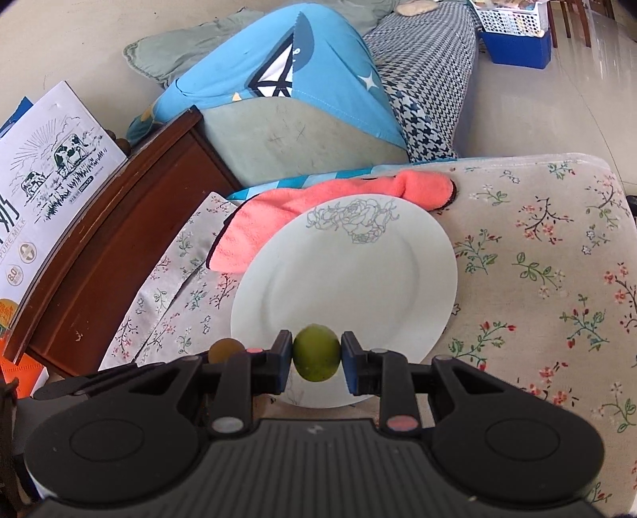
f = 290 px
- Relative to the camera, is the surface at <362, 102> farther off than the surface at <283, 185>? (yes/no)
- No
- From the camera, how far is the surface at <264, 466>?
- Close to 1.8 inches.
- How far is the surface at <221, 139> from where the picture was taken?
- Its depth is about 18.3 inches.
